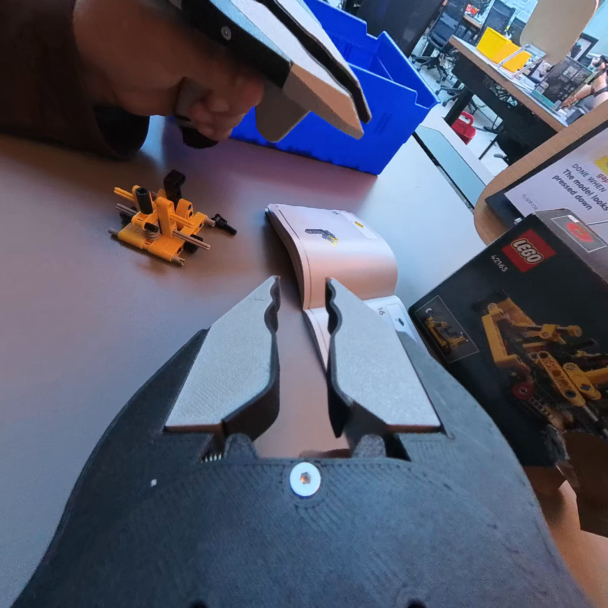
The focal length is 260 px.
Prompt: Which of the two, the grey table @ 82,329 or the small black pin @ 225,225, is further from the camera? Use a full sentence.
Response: Of the grey table @ 82,329 and the small black pin @ 225,225, the one with the larger depth is the small black pin.

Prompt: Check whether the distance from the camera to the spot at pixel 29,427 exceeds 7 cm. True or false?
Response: True

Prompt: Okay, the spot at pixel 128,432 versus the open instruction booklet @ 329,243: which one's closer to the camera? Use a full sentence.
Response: Of the open instruction booklet @ 329,243 and the spot at pixel 128,432, the one nearer the lens is the spot at pixel 128,432.

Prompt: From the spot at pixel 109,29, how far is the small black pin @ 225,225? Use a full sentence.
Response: The direct distance between the spot at pixel 109,29 and the small black pin @ 225,225 works out to 12.9 cm.

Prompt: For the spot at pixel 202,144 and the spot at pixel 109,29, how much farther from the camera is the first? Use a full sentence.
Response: The camera's distance to the spot at pixel 202,144 is greater than its distance to the spot at pixel 109,29 by 7.9 cm.

